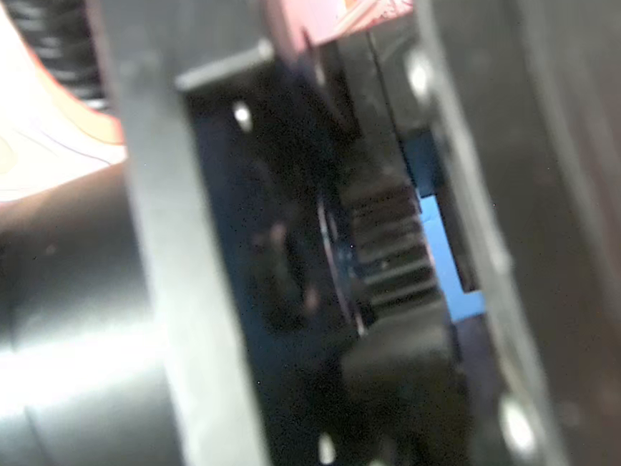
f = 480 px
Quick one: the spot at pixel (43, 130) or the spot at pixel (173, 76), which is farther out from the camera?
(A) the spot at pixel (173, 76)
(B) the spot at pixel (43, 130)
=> B
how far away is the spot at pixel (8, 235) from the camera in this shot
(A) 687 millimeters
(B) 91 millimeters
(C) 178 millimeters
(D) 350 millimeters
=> B
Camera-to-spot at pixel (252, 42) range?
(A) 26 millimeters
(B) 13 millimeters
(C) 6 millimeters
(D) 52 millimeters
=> D
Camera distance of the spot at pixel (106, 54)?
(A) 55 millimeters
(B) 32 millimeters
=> A
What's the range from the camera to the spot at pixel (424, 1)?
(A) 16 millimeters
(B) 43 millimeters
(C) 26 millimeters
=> B
